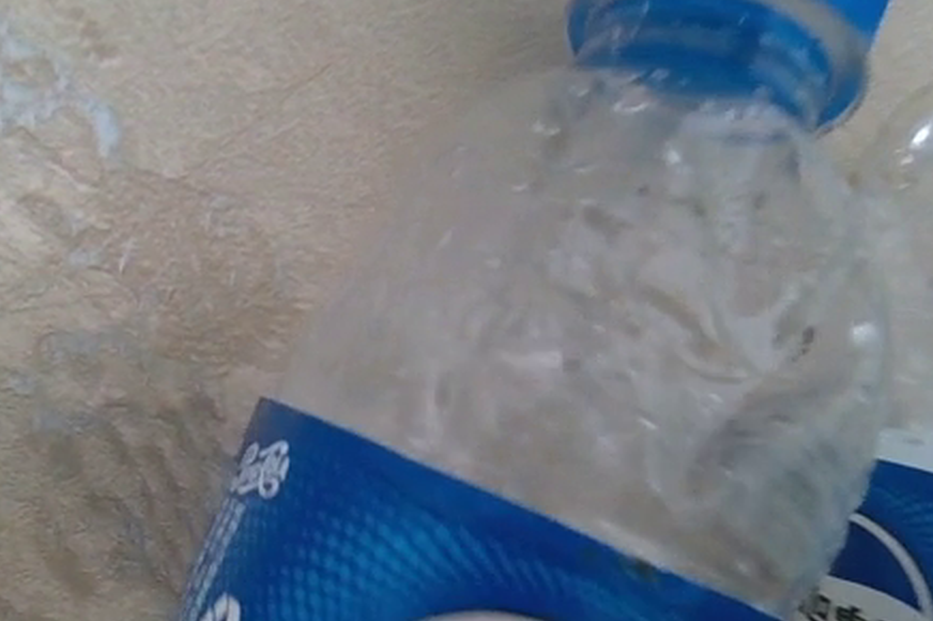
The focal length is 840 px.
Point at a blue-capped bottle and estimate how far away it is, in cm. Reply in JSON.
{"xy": [551, 480], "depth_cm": 6.8}
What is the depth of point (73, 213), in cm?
10.7
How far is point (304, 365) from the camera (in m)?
0.112
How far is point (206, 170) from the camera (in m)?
0.109
